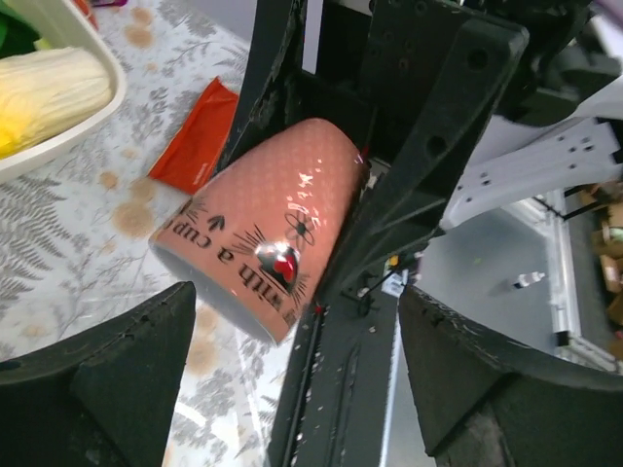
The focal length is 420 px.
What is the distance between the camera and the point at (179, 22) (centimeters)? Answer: 62.5 centimeters
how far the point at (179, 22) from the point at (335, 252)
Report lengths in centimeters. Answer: 59.6 centimeters
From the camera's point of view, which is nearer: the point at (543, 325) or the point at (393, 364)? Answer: The point at (393, 364)
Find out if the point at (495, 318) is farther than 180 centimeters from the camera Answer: No
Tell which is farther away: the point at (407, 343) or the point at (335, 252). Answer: The point at (335, 252)
